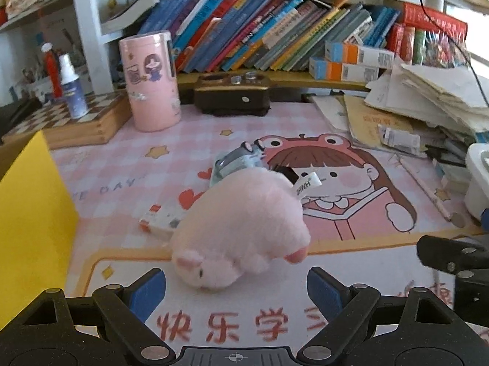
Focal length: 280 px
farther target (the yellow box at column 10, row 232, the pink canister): The pink canister
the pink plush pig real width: 99 millimetres
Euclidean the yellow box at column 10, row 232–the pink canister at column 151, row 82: 318 millimetres
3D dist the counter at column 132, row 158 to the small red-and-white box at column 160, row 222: 169 millimetres
